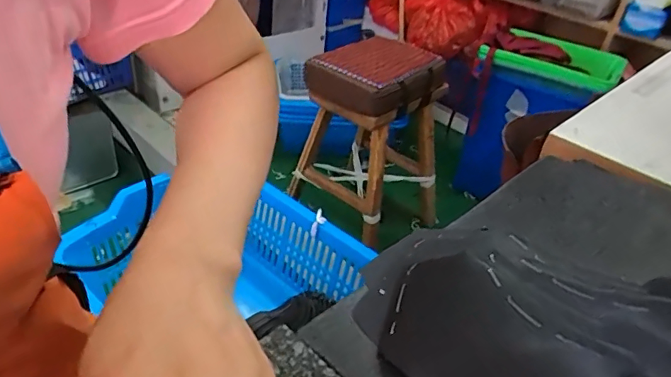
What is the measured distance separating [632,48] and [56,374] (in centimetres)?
172.6

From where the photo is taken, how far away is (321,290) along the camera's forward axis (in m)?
0.928

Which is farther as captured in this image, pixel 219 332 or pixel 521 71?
pixel 521 71

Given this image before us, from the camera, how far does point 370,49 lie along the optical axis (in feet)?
4.147

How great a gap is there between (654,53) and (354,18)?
1.307m

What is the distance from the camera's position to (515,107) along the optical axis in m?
1.489

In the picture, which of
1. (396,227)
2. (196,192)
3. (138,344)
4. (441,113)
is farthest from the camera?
(441,113)

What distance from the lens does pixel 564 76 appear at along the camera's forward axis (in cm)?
130.5

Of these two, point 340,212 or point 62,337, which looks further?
point 340,212

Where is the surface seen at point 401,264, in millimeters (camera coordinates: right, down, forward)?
(42, 48, 308)

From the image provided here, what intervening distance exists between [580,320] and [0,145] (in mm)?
256

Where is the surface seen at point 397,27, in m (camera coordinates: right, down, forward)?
(0.266, -0.692, 2.066)

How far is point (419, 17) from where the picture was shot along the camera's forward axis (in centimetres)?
200.6

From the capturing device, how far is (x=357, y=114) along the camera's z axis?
1205 millimetres

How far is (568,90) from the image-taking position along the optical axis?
4.204 ft

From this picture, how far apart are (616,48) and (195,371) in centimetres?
185.4

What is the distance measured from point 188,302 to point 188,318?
0.41 inches

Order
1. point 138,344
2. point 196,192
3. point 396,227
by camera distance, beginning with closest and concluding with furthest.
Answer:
point 138,344 → point 196,192 → point 396,227

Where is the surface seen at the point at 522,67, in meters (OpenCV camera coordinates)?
(0.573, -0.372, 1.480)

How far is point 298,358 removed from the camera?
24.6 centimetres

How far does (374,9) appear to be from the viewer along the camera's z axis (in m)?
2.150

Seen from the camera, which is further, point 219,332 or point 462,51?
point 462,51

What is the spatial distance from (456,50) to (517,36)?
0.370 m
